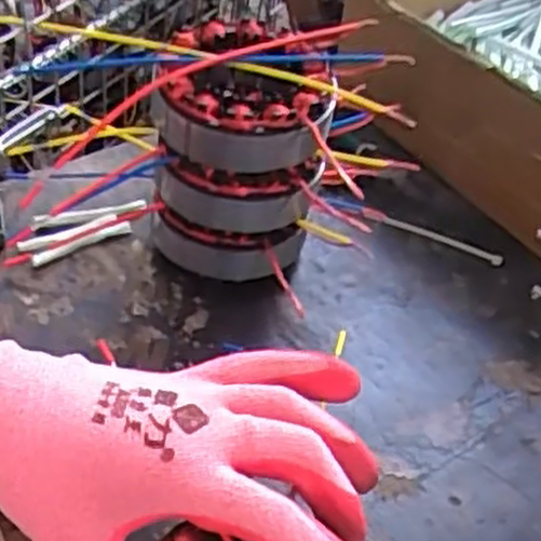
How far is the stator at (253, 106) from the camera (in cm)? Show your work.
Edge pixels: (151, 105), (333, 105)
Physical span ≈ 8.9 cm
Span in the image = 333 - 151 = 182 px
Focal length ≈ 850 px
Distance = focal length × physical span / span in the image = 850 × 8.9 / 182 = 41.6 cm
